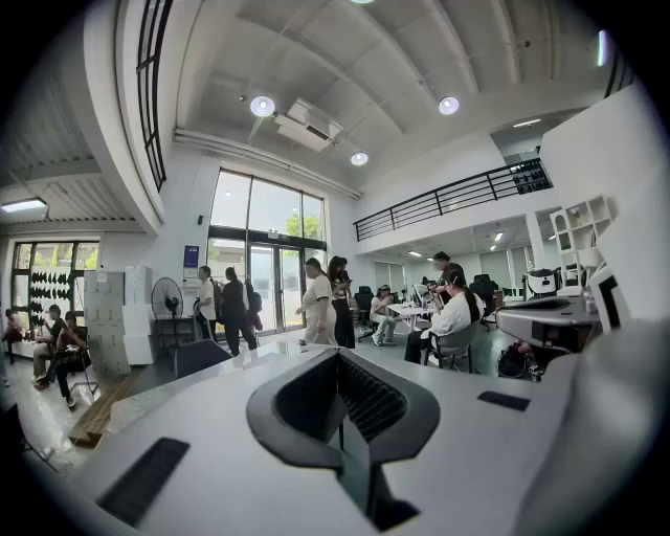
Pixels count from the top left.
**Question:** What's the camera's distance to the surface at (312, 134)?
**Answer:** ~11.0 ft.

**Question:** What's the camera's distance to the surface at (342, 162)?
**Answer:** ~16.9 ft.

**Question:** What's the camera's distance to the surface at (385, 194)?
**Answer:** ~16.2 ft.

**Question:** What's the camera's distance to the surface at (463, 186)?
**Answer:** ~10.3 ft.

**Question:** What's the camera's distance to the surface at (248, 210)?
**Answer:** ~12.2 ft.

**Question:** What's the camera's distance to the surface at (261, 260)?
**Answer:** ~12.9 ft.

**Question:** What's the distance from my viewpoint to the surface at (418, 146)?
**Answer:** ~12.7 ft.

